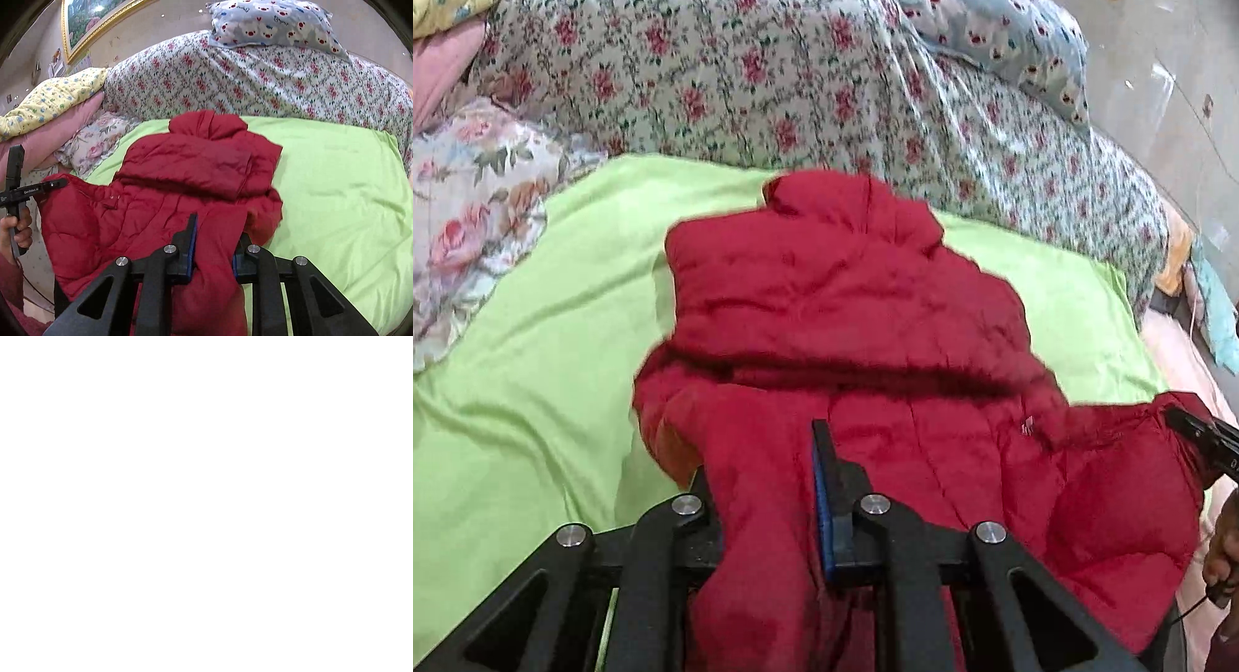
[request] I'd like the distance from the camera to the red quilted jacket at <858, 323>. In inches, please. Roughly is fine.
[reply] about 13 inches
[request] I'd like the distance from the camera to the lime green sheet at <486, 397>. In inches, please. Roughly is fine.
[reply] about 9 inches
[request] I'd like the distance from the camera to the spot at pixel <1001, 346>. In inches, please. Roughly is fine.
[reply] about 16 inches
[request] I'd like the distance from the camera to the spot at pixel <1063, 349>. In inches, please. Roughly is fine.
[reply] about 21 inches
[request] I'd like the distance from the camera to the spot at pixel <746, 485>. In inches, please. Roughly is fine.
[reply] about 4 inches
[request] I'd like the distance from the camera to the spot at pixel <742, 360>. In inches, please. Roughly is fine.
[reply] about 12 inches
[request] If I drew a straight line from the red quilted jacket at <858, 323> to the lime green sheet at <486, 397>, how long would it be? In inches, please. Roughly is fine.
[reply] about 13 inches
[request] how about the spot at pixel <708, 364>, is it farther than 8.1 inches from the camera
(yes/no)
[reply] yes
